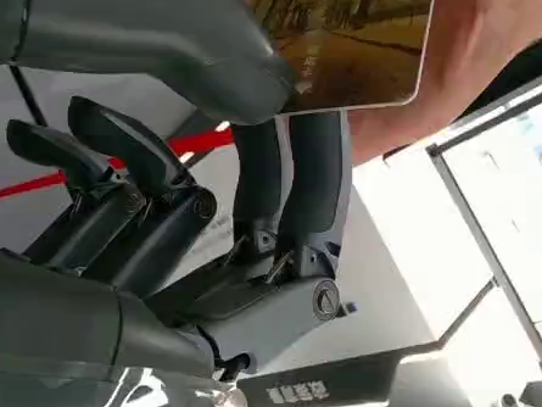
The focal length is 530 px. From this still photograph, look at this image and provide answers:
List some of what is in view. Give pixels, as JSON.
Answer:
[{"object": "card", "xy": [352, 4]}]

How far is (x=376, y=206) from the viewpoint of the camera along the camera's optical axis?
3313 millimetres

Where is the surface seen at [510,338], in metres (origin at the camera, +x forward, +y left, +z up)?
(3.772, -1.722, -0.964)

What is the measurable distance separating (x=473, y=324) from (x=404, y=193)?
3.247 feet

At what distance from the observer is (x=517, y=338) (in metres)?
3.84

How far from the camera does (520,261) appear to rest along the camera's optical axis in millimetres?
4143

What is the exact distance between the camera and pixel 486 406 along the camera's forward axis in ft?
10.76

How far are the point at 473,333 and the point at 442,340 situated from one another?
1.219ft

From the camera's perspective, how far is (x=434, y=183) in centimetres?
385.8

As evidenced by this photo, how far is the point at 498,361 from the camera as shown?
357.3cm

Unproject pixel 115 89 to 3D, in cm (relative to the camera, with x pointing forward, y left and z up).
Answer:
(290.1, 85.9, 63.1)

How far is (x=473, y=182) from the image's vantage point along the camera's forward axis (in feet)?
13.67

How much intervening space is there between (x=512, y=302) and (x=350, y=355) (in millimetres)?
1339

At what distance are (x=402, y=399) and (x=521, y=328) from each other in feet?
3.67

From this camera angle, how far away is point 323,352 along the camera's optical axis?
393.6 cm
